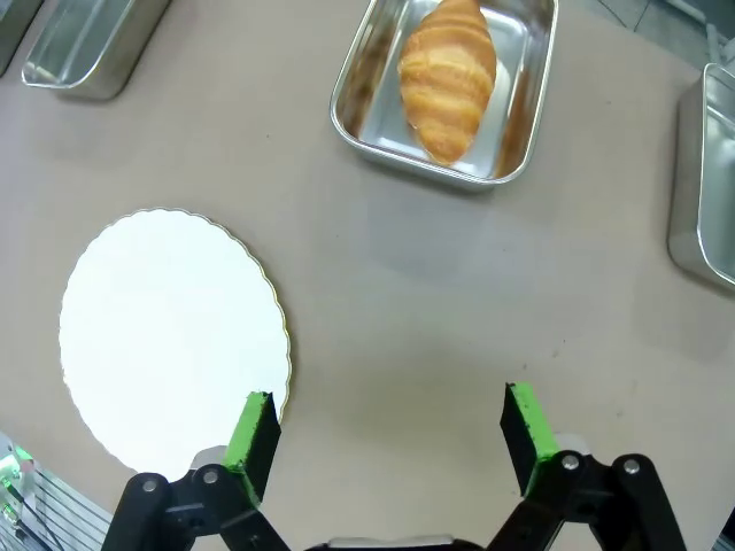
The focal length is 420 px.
Of pixel 272,450 and pixel 374,393, the lower depth value goes to pixel 272,450.
Of pixel 543,17 and pixel 323,35, the camera is closer to pixel 543,17.
The estimated depth of the steel tray at pixel 523,127 from the camera is 256 mm.
